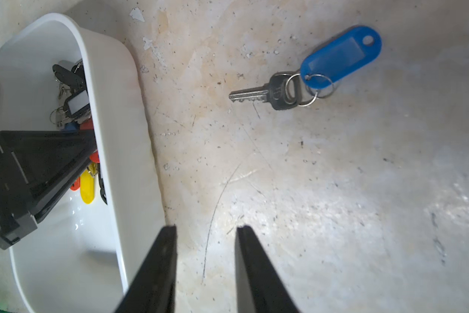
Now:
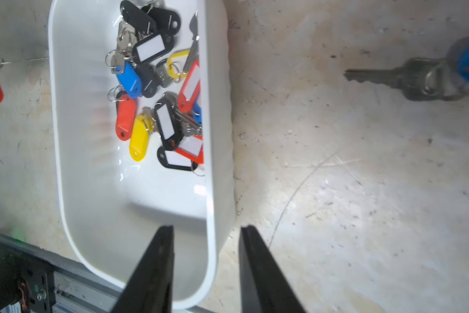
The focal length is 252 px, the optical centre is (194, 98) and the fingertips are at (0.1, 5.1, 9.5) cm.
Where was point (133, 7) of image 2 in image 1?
[63, 69]
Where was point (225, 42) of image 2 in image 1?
[136, 85]
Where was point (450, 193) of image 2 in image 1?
[327, 187]
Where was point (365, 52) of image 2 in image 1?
[240, 75]
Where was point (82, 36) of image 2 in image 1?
[27, 99]
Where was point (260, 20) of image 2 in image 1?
[162, 62]
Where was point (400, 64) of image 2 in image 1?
[267, 80]
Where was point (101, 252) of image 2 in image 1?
[64, 308]
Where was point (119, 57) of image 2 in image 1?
[61, 114]
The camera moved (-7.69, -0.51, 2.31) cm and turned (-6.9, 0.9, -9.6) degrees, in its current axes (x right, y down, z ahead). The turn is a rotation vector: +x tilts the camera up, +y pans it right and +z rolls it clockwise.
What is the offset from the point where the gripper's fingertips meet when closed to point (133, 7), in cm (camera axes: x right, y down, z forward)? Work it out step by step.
In image 1: (63, 69)
Lens distortion: small
With the camera's turn undone = (63, 69) rotated by (6.9, -0.9, 9.6) degrees = (64, 15)
Shift in x = 64 - 133 = -69 px
Pixels from centre = 64 - 194 = -130 px
Depth = (focal length * move right - pixels from centre * move ahead) / shift = (252 * (-7.69) - (-130) * 2.31) / (-69) = (-1937.88 - (-300.3)) / (-69) = -1637.58 / (-69) = 23.7 cm
Right of the camera ≈ -5.8 cm
Down from the camera ≈ -8.0 cm
Offset = (right, down, depth) - fingertips = (-5.8, -8.0, 23.7) - (0.1, 5.1, 9.5) = (-5.9, -13.1, 14.2) cm
Between the fingers? no
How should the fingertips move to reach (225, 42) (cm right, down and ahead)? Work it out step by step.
In image 1: (136, 85)
Lens distortion: small
With the camera's turn undone = (136, 85) rotated by (6.9, -0.9, 9.6) degrees = (136, 44)
Shift in x = 136 - 225 = -89 px
Pixels from centre = 136 - 194 = -58 px
Depth = (focal length * move right - pixels from centre * move ahead) / shift = (252 * (-7.69) - (-58) * 2.31) / (-89) = (-1937.88 - (-133.98)) / (-89) = -1803.9 / (-89) = 20.3 cm
Right of the camera ≈ 2.5 cm
Down from the camera ≈ -4.2 cm
Offset = (right, down, depth) - fingertips = (2.5, -4.2, 20.3) - (0.1, 5.1, 9.5) = (2.4, -9.3, 10.8) cm
Between the fingers? no
